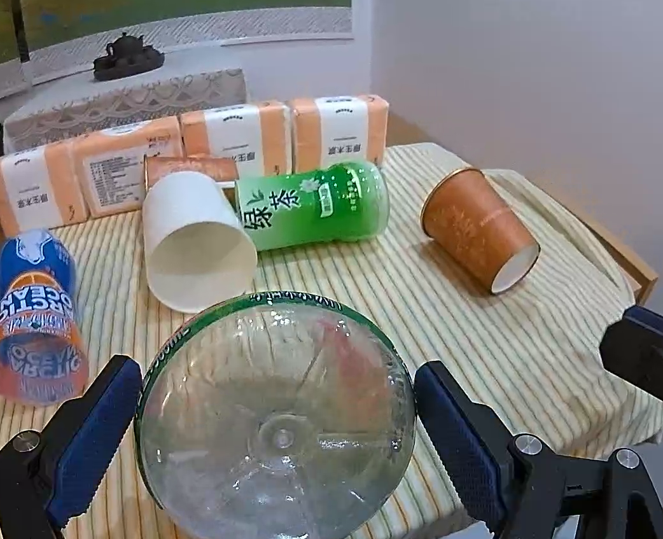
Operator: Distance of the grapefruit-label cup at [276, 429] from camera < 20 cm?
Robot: Yep.
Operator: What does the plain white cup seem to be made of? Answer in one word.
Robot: Paper
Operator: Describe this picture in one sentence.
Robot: A clear round-bottomed container sits between the dark jaws of a gripper, with cups, a green tea-labelled container, a blue and orange container and a row of orange and white packs beyond it.
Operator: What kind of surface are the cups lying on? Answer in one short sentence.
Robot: They are on a table covered with a striped cloth.
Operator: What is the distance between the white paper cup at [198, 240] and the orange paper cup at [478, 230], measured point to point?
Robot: 20.1 cm.
